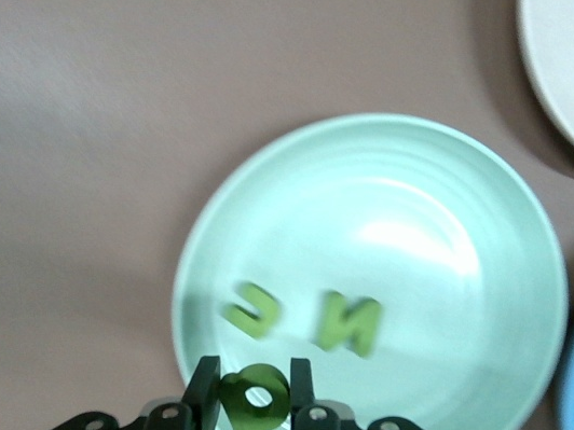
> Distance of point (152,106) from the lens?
21.5 centimeters.
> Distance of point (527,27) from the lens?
21.2 centimeters.
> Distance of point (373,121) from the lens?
19.6 centimeters.
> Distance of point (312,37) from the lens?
21.9 centimeters.
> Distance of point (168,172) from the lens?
21.8 centimeters.
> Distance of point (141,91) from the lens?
21.4 centimeters.
